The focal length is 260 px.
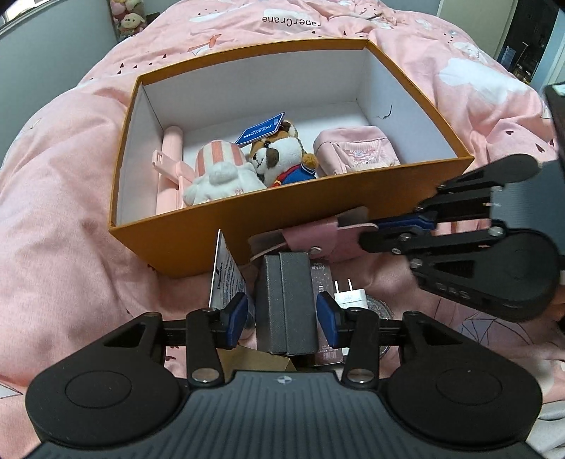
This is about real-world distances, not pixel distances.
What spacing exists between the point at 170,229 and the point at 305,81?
0.906 feet

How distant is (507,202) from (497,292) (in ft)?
0.216

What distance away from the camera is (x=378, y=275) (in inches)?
10.19

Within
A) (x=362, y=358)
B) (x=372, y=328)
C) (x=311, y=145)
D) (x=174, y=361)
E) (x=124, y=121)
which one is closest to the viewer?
(x=362, y=358)

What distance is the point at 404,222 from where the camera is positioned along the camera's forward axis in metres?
0.181

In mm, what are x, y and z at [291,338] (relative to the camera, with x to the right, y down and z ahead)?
(5, 68, 168)

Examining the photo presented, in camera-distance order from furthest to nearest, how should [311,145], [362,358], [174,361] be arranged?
1. [311,145]
2. [174,361]
3. [362,358]

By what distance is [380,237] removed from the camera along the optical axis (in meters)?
0.183

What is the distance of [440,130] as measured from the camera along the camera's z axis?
21.4 centimetres

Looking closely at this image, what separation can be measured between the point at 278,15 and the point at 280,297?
0.745m

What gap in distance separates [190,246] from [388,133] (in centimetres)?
27.7

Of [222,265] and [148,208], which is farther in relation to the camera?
[148,208]

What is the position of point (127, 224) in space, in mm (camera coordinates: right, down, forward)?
(-104, -8, 153)

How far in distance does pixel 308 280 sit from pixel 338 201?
0.063 metres

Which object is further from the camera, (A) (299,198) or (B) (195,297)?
(B) (195,297)

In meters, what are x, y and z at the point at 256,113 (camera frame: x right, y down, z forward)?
(-0.039, -0.178, 0.353)

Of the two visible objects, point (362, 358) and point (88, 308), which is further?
point (88, 308)

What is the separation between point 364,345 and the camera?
7.8cm

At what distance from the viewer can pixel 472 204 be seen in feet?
0.467

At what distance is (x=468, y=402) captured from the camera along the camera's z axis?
3.9 cm

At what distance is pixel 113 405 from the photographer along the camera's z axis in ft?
0.133

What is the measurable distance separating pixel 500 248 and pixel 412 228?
0.068 metres

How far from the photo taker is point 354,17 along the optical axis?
57.5 centimetres
